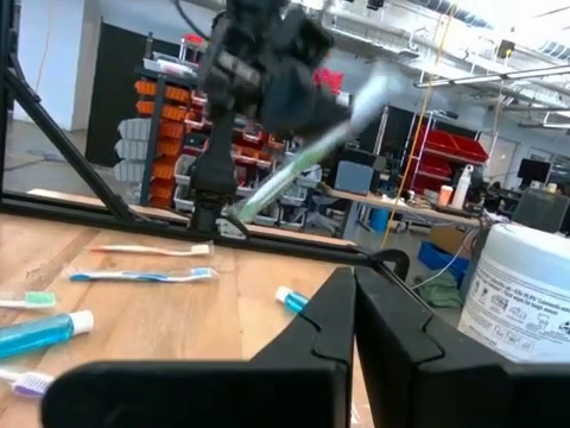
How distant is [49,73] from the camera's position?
4.581 meters

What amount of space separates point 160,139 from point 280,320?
8.013 feet

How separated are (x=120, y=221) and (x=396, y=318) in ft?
2.363

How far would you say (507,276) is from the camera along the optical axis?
1.013 ft

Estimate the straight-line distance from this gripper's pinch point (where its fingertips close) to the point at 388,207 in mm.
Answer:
2377

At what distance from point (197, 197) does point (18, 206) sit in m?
0.295

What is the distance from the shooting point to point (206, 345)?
436 mm

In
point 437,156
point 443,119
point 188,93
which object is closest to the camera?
point 188,93

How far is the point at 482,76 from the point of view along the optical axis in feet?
15.953

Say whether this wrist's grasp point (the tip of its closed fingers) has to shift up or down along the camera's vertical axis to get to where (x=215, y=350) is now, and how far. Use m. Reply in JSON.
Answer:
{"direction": "down", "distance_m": 0.131}

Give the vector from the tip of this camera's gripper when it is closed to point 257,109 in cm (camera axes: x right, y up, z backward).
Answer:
(-4.3, 11.2, -23.8)

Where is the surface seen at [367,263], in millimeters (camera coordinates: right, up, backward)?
(179, -106, -820)

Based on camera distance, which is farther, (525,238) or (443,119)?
(443,119)

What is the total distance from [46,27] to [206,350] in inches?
208.71

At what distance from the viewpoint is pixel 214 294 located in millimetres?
559

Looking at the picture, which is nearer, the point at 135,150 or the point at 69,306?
the point at 69,306

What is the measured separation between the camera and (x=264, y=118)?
33.8cm

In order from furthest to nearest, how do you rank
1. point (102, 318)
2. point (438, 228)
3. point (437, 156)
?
point (437, 156)
point (438, 228)
point (102, 318)

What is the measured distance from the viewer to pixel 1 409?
0.999ft

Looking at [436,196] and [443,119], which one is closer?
[436,196]

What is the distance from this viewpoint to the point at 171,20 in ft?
15.373

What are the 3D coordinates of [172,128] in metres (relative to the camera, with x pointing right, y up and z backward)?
(-0.766, 0.585, -2.720)

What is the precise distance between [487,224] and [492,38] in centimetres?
310.1

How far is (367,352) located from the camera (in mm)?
85

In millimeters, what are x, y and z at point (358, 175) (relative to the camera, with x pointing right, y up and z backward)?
(464, 243, -2404)

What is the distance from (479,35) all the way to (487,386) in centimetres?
556.6

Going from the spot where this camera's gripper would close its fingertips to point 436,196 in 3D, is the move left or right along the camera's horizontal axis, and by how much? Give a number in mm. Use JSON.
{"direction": "right", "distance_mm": 1169}
